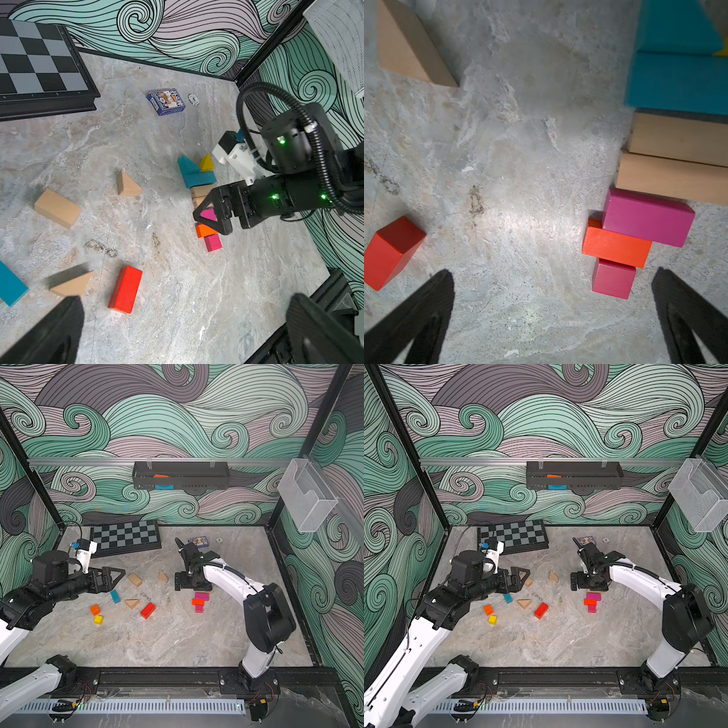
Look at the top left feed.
Operator: Measured only along the gripper's pointing direction, how far away from the fingertips is the red block at (126, 289)?
Robot: 0.170 m
Operator: The red block at (126, 289) is on the left or the right of the end effector?
Robot: left
